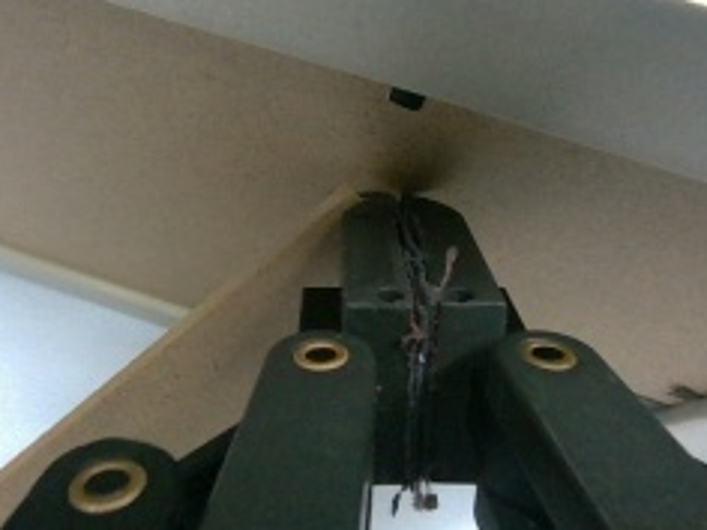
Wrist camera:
[request] Not the pixel distance, the real one: how far is the point at <196, 351> from the point at <76, 112>? In inches, please.
[reply] The distance is about 2.5 inches.
[request] need distance point <112, 276> to point <534, 441>
In inches, please.
[reply] Close to 7.9 inches.
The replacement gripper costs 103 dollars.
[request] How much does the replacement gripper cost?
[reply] The replacement gripper costs 103 dollars.
[request] Compare point <375, 339> with the point at <76, 112>: which one is closer to the camera?
[reply] Point <375, 339> is the nearer one.
[request] What's the z-distance of the point at <196, 351> from the camera? In inches, please.
[reply] About 4.4 inches.
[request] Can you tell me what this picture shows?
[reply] A dark gripper with brass-coloured rings at its joints is seen up close, with its tip near a plain tan surface and pale areas around it.
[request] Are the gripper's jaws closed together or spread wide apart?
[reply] The gripper's jaws are closed together.
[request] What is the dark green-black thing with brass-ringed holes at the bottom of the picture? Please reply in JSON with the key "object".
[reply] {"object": "gripper"}
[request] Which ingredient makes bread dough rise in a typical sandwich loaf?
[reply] Yeast
